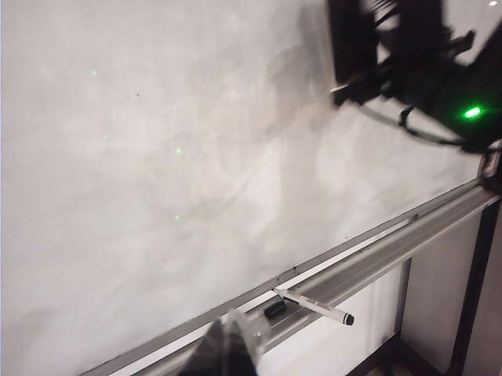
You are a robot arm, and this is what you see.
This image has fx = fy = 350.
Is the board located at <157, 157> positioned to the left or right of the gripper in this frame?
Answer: left
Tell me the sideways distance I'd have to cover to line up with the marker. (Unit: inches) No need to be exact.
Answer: right 3
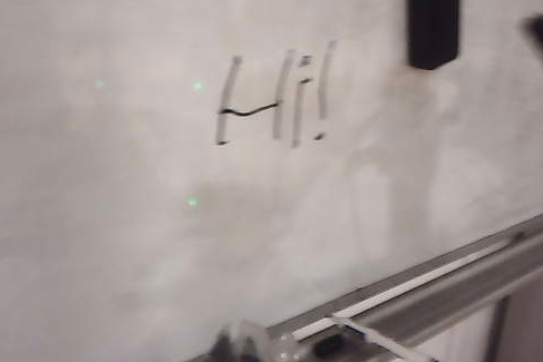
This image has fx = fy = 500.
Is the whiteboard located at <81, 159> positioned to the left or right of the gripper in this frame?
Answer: left
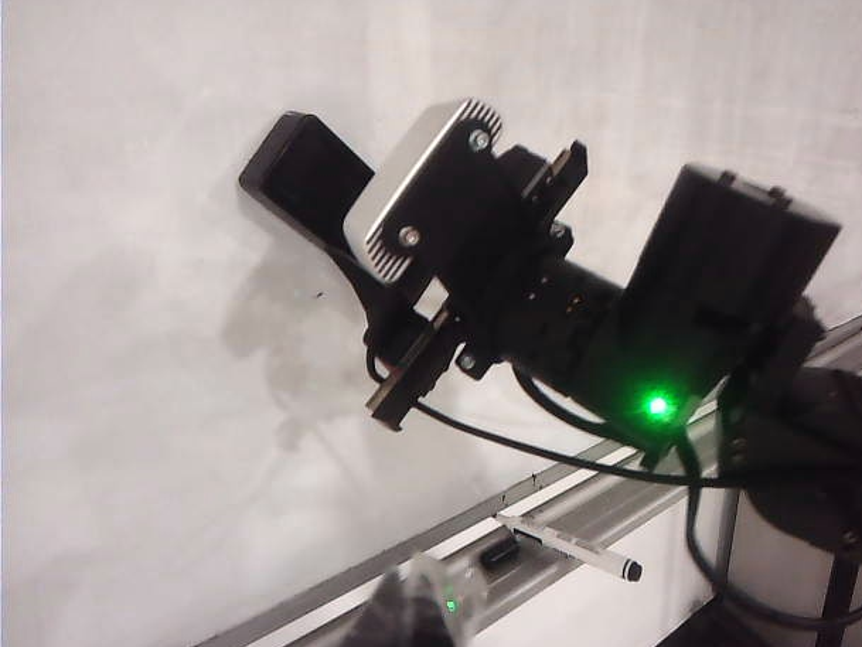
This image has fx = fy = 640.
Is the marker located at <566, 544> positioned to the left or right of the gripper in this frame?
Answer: right
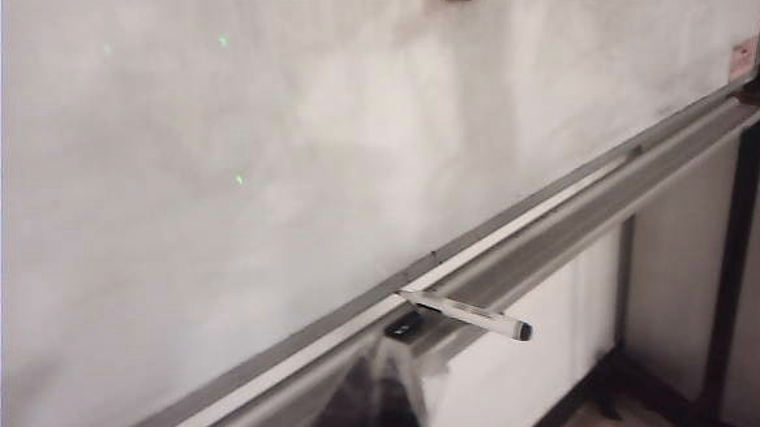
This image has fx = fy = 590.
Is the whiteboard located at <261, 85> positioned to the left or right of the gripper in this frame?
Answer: left
